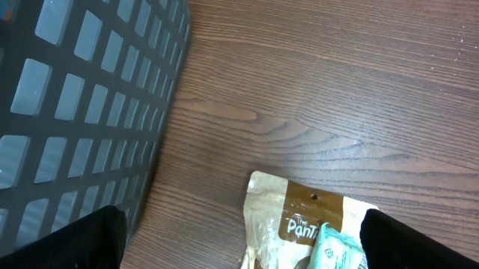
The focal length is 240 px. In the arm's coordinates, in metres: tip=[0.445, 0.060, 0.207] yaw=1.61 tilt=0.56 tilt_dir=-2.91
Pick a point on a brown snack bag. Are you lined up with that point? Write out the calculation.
Brown snack bag: at (288, 208)
Where the gripper would land: (258, 179)
Offset right in the picture ≈ 0.034 m
Offset up in the picture ≈ -0.031 m
Picture right, in the arm's axes = (cos(yaw), sin(yaw)) = (cos(1.61), sin(1.61)) = (-0.039, 0.999)
Picture up, in the arm's axes = (-sin(yaw), cos(yaw)) = (-0.999, -0.039)
Move = offset right × picture right + offset up × picture up = 0.034 × (-0.039, 0.999) + (-0.031) × (-0.999, -0.039) = (0.030, 0.035) m
Target = tip + move = (0.445, 0.060) + (0.030, 0.035) = (0.475, 0.095) m
Length of the move = √(0.030² + 0.035²) = 0.046 m
Lined up (within 0.02 m)? 0.046 ≥ 0.02, so no
